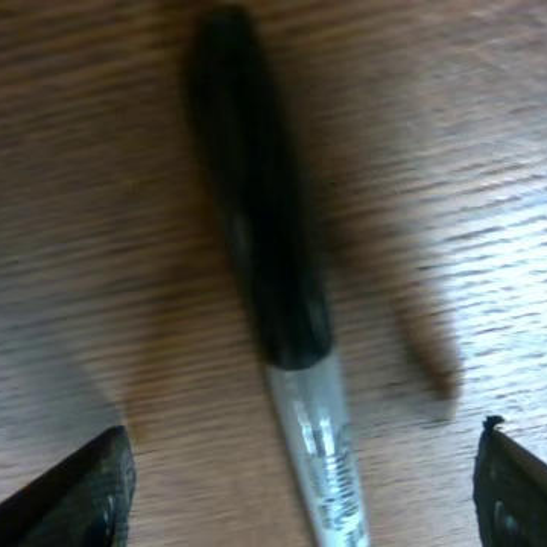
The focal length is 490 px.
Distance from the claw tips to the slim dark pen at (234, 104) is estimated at 64 mm.
